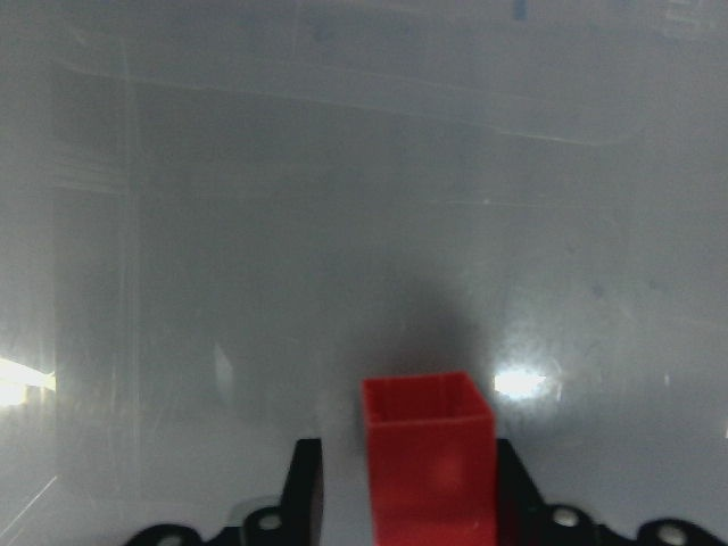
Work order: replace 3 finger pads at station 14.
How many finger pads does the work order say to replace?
The work order says to replace 3 finger pads.
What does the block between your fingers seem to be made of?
It seems to be made of plastic.
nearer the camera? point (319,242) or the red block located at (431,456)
The red block located at (431,456)
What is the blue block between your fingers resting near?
The block between my fingers is red, not blue, and it is near a shiny grey surface.
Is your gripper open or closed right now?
My gripper is open, with a visible gap between its left finger and the object between the fingers.
